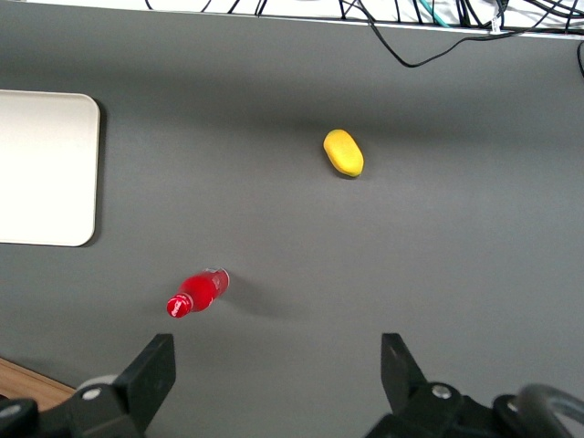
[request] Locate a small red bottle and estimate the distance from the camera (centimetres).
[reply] <196, 292>, 50.6 cm
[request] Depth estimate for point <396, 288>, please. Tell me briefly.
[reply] 63.5 cm from the camera.
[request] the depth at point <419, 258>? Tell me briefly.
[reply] About 63.1 cm from the camera.
